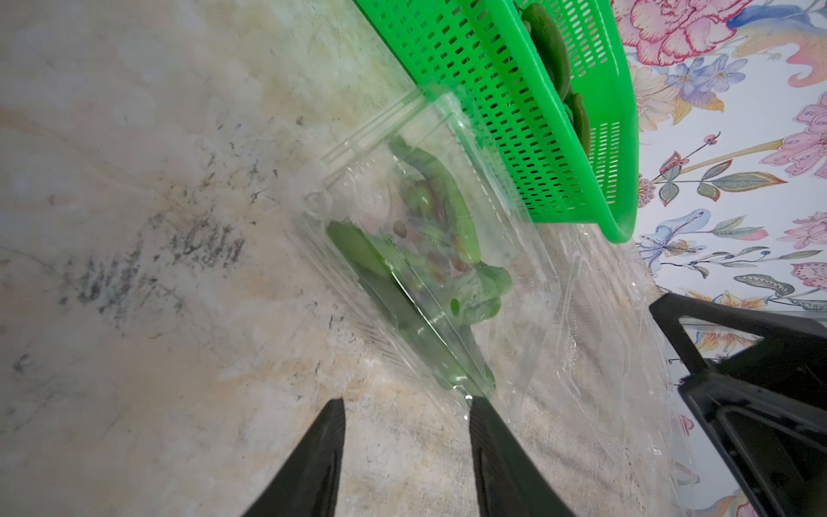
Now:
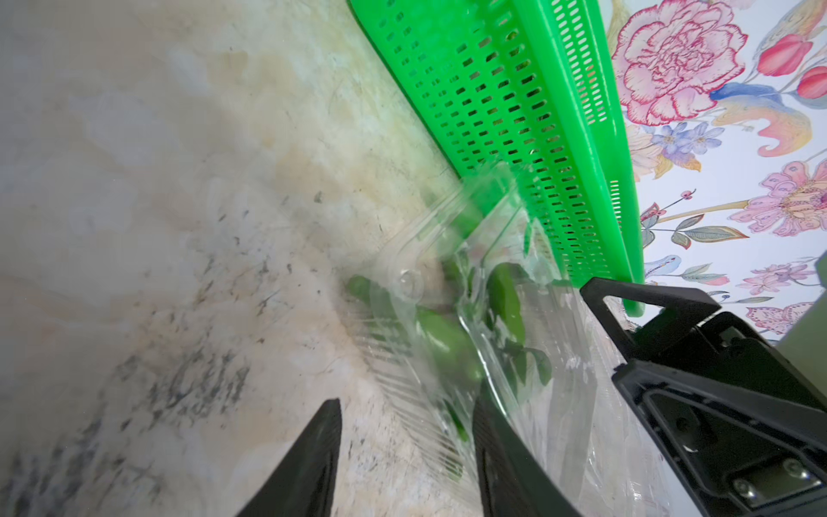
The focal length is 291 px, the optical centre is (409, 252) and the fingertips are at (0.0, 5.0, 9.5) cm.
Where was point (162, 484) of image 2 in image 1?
[182, 303]
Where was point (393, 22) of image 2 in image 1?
out of view
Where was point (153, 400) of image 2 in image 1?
[174, 246]
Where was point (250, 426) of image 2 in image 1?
[246, 282]
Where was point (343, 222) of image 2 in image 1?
[322, 142]
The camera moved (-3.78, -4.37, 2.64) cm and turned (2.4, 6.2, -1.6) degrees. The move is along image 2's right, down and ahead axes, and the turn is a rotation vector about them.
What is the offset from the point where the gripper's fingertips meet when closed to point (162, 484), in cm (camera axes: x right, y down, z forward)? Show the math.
Same point in image 1: (182, 303)
Lens distortion: small
With the camera's turn undone = (182, 303) rotated by (-2.4, -6.2, 1.6) degrees = (122, 314)
Disparity in y = 314 - 484 = -170 px
Pixels from centre = 314 - 252 = 62 px
Depth = (focal length × move down - pixels from centre × move ahead) / disparity = (291 × (-4.37) - 62 × 2.64) / (-170) = (-1271.67 - 163.68) / (-170) = -1435.35 / (-170) = 8.4 cm
Right of the camera ≈ -7.2 cm
Down from the camera ≈ 6.3 cm
From the fingertips = (right, down, depth) - fingertips = (-7.2, 6.3, 8.4) - (0.0, 5.0, 9.5) = (-7.2, 1.3, -1.1) cm
Between the fingers? no
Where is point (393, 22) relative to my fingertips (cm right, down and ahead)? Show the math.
Same point in image 1: out of view, so can't triangulate
Depth by eye ≈ 16.6 cm
Right of the camera ≈ -1.0 cm
Down from the camera ≈ -12.3 cm
From the fingertips = (right, down, depth) - fingertips = (-1.0, -12.3, 16.6) - (0.0, 5.0, 9.5) = (-1.0, -17.3, 7.1) cm
Between the fingers? no
